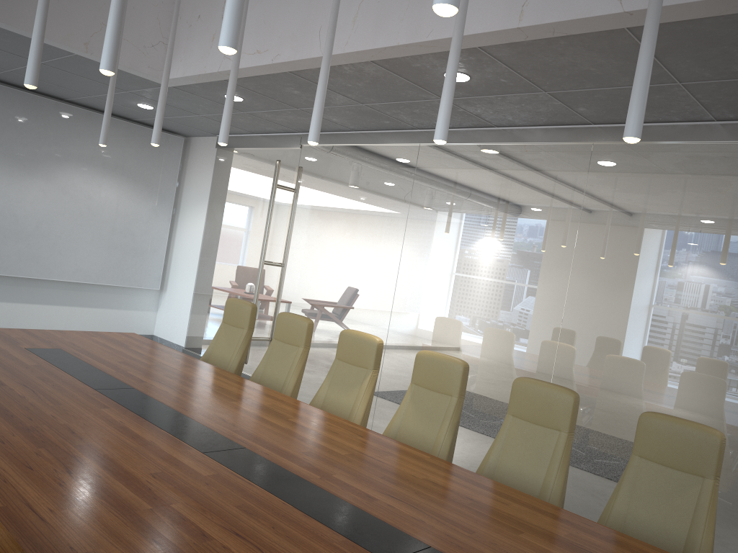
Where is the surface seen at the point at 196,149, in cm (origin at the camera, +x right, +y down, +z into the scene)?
(-276, -204, 1024)

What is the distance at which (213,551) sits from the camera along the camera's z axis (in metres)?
2.16

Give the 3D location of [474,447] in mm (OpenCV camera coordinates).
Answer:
(1029, 1668, 6230)

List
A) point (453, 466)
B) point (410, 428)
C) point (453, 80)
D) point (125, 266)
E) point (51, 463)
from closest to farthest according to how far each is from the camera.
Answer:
1. point (51, 463)
2. point (453, 80)
3. point (453, 466)
4. point (410, 428)
5. point (125, 266)

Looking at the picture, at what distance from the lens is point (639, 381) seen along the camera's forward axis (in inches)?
207

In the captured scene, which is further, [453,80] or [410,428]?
[410,428]

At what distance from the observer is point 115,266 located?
9.71 metres

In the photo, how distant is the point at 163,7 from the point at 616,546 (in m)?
6.36

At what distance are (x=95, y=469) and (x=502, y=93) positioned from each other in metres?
4.11

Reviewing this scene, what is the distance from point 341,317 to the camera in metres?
7.62

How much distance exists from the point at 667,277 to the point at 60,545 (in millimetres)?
4715

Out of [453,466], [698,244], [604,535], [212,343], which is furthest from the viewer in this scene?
[212,343]

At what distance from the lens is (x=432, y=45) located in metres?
4.38

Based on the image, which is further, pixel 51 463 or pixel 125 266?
pixel 125 266

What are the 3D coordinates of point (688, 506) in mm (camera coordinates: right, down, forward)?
(1634, 1177, 3267)

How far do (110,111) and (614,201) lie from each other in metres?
4.68

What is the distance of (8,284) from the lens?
8844 millimetres

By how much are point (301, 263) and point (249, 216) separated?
137cm

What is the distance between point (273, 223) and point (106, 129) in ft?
9.77

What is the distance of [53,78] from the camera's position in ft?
24.9

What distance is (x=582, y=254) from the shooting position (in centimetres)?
569

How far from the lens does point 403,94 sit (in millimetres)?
5763

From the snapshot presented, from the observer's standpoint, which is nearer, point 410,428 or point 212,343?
point 410,428
